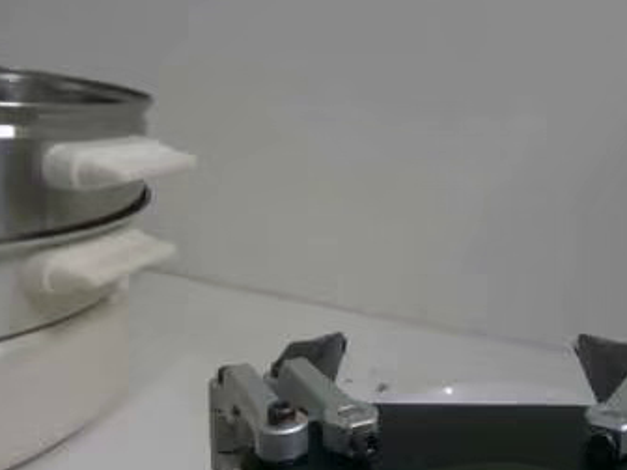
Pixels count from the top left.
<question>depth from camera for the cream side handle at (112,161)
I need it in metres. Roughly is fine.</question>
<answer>0.36 m</answer>
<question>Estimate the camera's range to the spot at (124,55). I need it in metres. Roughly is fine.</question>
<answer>0.72 m</answer>
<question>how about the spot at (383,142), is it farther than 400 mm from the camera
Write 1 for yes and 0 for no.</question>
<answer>1</answer>
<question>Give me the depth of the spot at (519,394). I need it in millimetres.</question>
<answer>515 mm</answer>
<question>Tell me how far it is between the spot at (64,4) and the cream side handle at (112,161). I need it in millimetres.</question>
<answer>459 mm</answer>
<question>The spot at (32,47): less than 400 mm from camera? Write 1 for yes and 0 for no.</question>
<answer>0</answer>
